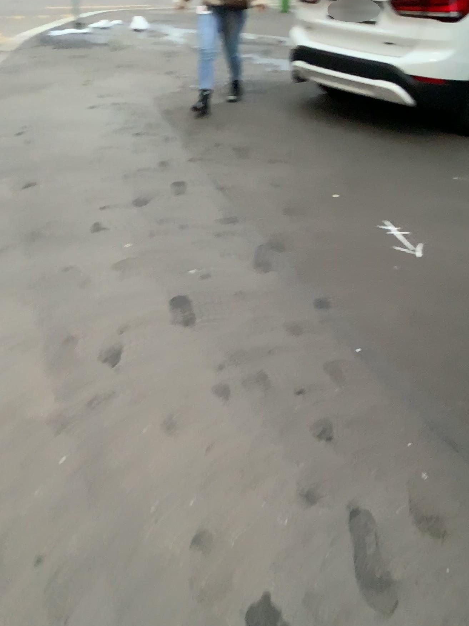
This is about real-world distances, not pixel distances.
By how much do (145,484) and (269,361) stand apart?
686 millimetres

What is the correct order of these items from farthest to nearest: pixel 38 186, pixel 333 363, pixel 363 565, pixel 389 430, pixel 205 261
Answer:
pixel 38 186 > pixel 205 261 > pixel 333 363 > pixel 389 430 > pixel 363 565

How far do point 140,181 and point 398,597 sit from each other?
2.82m

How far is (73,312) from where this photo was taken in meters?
2.37

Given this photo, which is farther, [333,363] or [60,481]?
[333,363]

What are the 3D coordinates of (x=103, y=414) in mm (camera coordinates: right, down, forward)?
(-437, 338, 1890)

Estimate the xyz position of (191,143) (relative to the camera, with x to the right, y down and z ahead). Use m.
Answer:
(-0.32, -1.26, 4.18)

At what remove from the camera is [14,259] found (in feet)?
8.99

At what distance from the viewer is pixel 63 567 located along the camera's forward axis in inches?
57.1

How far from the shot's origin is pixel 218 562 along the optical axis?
4.78 ft

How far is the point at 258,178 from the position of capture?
365 cm

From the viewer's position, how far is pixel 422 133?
4.64 m

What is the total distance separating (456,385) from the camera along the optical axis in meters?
2.00

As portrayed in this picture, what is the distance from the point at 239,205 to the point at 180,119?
177 centimetres

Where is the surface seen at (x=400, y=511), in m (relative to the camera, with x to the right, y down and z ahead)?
(0.46, 0.55, 1.57)

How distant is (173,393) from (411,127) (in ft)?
12.2

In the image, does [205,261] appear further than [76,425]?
Yes

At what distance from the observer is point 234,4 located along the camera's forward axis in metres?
4.59

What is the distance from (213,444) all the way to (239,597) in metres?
0.49

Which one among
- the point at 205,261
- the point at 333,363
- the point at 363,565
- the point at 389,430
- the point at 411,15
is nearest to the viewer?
the point at 363,565

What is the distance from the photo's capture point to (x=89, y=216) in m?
3.12

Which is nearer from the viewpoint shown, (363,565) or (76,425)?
(363,565)

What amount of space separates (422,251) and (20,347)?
1963 millimetres
